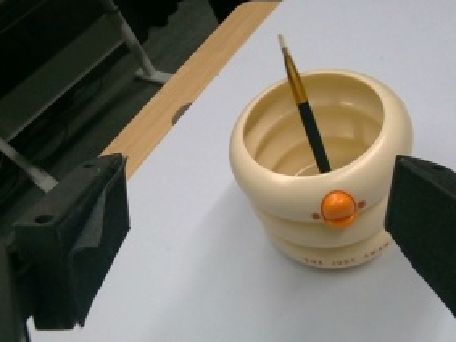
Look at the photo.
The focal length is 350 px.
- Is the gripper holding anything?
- No, its jaws are open and it doesn't appear to be holding anything.
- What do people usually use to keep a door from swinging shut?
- A doorstop
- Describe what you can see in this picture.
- A cream-colored ridged cup with an orange beak-like bump and a thin brush inside stands on a white table with a wooden edge, with dark gripper jaws on either side.
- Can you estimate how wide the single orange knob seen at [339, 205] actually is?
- Edge to edge, the single orange knob seen at [339, 205] spans 0.019 m.
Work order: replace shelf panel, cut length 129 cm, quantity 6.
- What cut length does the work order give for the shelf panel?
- The cut length is 129 cm.
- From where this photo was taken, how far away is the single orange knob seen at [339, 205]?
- Measured from the camera, the single orange knob seen at [339, 205] is 0.167 m away.
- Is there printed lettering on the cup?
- Yes, there is lettering near the bottom of the cup.
